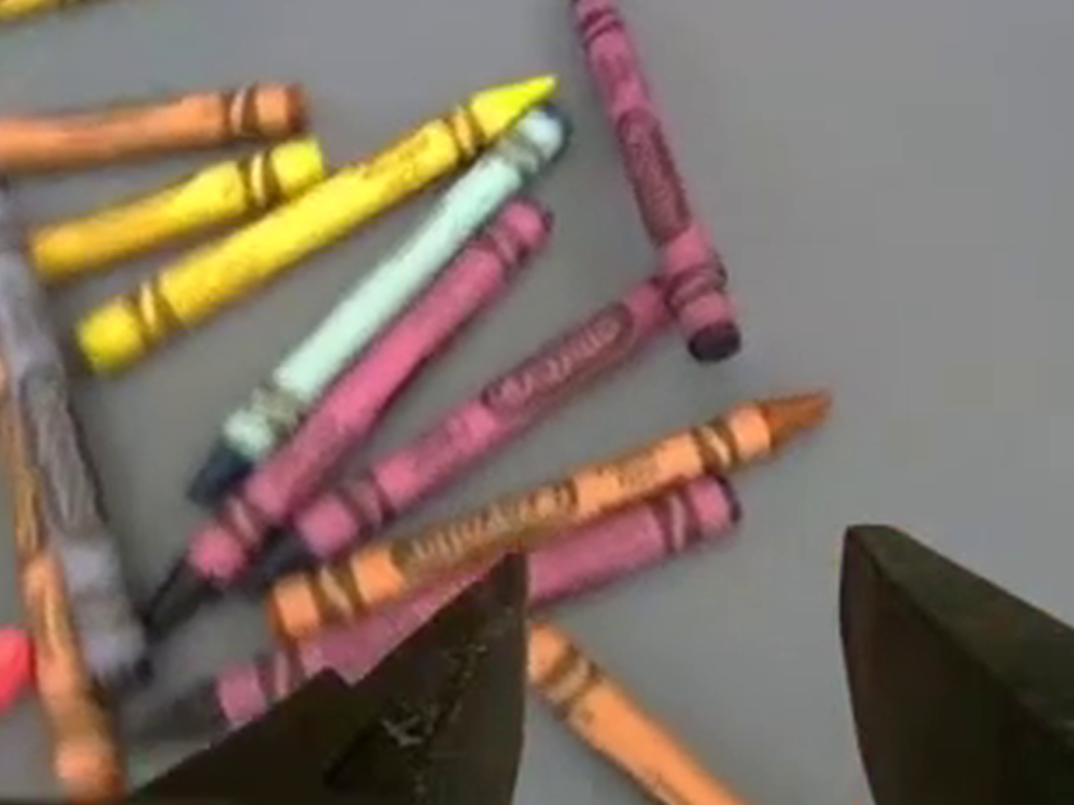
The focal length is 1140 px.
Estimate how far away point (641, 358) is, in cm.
18.6
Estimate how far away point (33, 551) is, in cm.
16.0
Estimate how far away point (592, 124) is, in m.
0.20
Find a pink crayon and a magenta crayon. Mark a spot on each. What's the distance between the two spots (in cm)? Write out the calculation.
Pink crayon: pixel (610, 334), depth ≈ 18.1 cm
Magenta crayon: pixel (690, 264), depth ≈ 18.1 cm
Offset across the image ≈ 1.7 cm
Depth offset = 18.1 - 18.1 = 0.0 cm
Distance = sqrt(offset across the image^2 + depth offset^2) = sqrt(1.7^2 + 0.0^2) = 1.7 cm
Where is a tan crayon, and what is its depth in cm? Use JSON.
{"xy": [61, 141], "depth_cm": 19.1}
